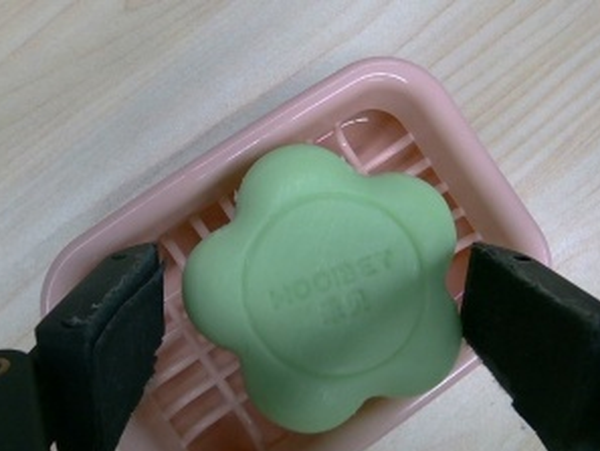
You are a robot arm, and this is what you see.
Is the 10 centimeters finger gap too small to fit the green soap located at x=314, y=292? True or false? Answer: false
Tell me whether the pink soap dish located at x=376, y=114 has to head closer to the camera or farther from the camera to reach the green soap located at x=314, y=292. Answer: closer
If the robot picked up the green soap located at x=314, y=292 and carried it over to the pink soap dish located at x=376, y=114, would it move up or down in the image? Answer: up
